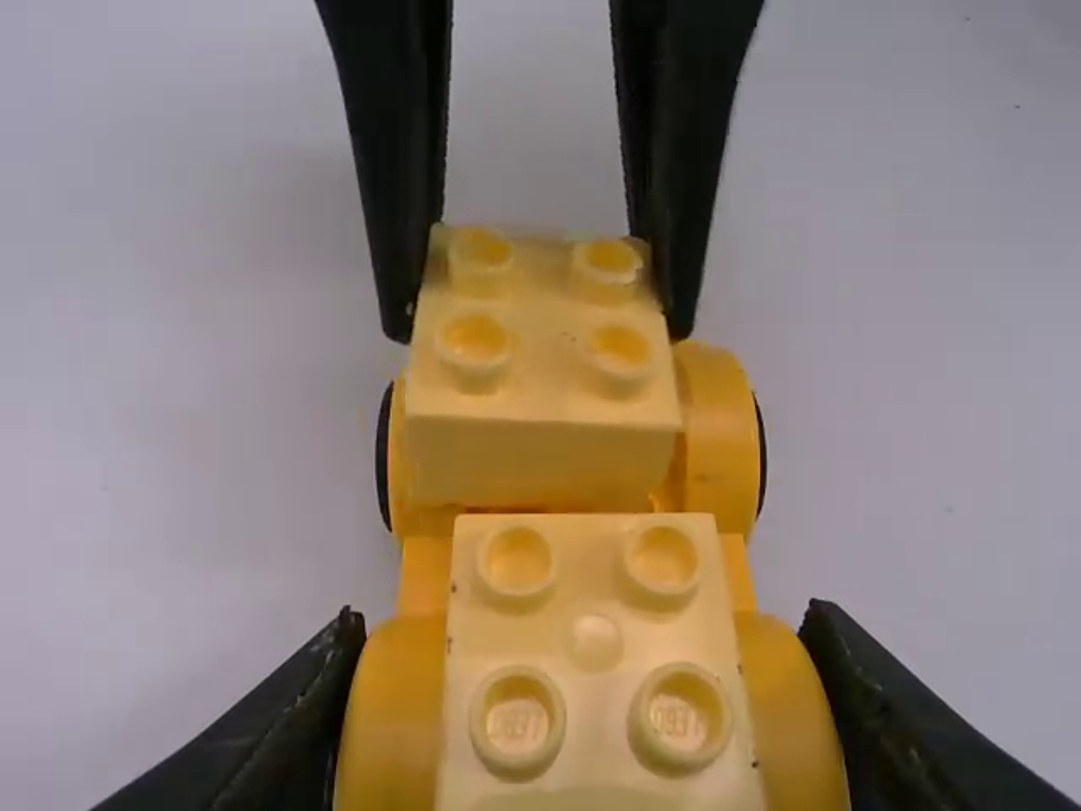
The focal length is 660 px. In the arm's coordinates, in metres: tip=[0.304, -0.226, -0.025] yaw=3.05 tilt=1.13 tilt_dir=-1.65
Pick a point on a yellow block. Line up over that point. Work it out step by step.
Yellow block: pixel (536, 457)
Where the gripper would land: (558, 651)
Offset right in the image ≈ -0.001 m
Offset up in the image ≈ 0.014 m
Image right, in the arm's axes = (cos(yaw), sin(yaw)) = (cos(3.05), sin(3.05)) = (-0.996, 0.091)
Image up, in the arm's axes = (-sin(yaw), cos(yaw)) = (-0.091, -0.996)
Move = offset right × image right + offset up × image up = -0.001 × (-0.996, 0.091) + 0.014 × (-0.091, -0.996) = (0.000, -0.014) m
Goal = tip + move = (0.304, -0.226) + (0.000, -0.014) = (0.304, -0.240) m
Distance to move = √(0.000² + (-0.014)²) = 0.014 m
Lined up to begin with (within 0.02 m)? 0.014 < 0.02, so yes
